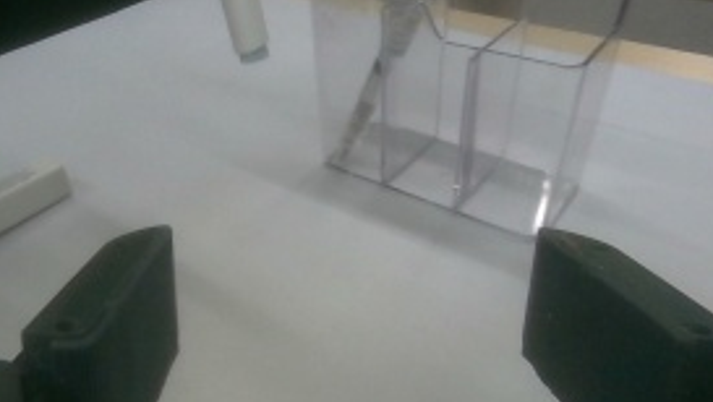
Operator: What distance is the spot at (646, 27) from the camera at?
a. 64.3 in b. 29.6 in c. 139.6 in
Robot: a. 64.3 in
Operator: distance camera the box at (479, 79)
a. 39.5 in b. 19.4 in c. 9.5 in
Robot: c. 9.5 in
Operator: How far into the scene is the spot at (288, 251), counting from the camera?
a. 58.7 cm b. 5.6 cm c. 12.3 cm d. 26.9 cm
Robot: d. 26.9 cm
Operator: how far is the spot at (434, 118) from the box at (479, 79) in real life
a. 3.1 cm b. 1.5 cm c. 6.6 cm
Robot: a. 3.1 cm
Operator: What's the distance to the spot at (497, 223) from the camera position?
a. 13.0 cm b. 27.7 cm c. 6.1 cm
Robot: b. 27.7 cm
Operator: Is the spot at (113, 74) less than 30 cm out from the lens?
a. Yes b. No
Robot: b. No
